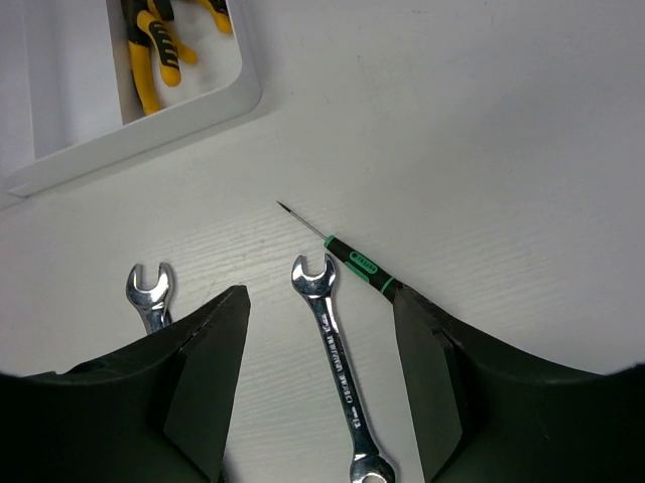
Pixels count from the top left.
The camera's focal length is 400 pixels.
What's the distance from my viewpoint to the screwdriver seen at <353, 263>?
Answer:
Looks like 254 mm.
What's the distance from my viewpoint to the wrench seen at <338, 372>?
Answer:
Looks like 251 mm.
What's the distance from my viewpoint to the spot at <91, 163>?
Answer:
Looks like 319 mm.
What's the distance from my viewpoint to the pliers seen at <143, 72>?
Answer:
Looks like 321 mm.
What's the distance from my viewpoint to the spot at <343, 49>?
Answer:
Looks like 297 mm.
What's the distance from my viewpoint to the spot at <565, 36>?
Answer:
Looks like 259 mm.
